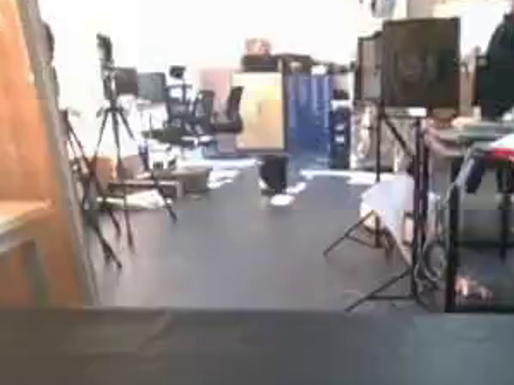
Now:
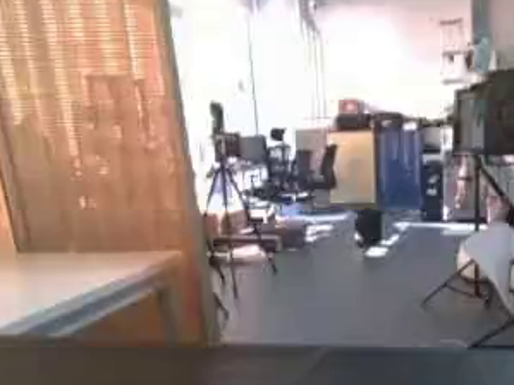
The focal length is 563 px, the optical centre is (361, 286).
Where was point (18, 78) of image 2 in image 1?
out of view
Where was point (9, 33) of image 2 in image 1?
out of view
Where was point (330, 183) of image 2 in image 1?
[236, 126]
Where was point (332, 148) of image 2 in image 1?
[238, 90]
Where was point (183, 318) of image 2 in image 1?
[52, 274]
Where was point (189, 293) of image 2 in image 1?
[59, 247]
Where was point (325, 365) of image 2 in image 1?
[170, 329]
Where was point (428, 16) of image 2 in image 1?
out of view
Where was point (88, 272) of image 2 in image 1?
out of view
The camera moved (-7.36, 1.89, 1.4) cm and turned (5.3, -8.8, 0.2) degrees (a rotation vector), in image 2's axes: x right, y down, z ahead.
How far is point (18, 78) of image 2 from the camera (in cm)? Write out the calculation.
In image 1: out of view, so can't triangulate
Estimated depth ≈ 149.4 cm
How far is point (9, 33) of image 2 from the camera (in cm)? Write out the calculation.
In image 1: out of view, so can't triangulate
Estimated depth ≈ 146.5 cm
